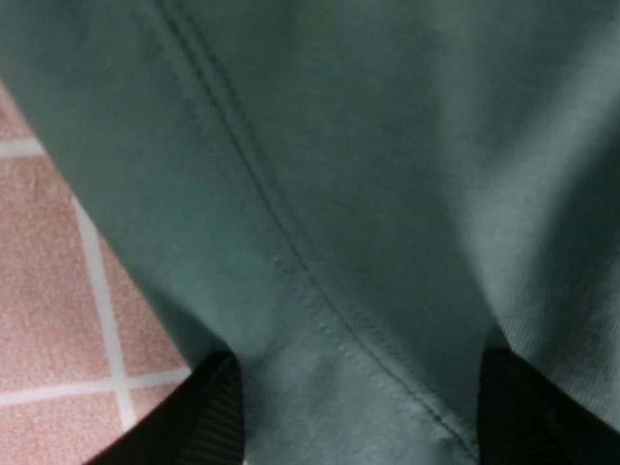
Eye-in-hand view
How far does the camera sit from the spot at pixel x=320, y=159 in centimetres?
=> 11 centimetres.
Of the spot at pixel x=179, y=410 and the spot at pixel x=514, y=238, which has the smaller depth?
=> The spot at pixel x=179, y=410.
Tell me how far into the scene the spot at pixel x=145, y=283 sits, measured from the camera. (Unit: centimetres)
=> 11 centimetres.
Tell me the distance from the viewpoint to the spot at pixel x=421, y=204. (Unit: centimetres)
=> 11 centimetres.
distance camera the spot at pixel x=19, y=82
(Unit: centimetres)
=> 10 centimetres.
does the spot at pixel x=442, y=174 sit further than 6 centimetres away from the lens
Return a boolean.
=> True
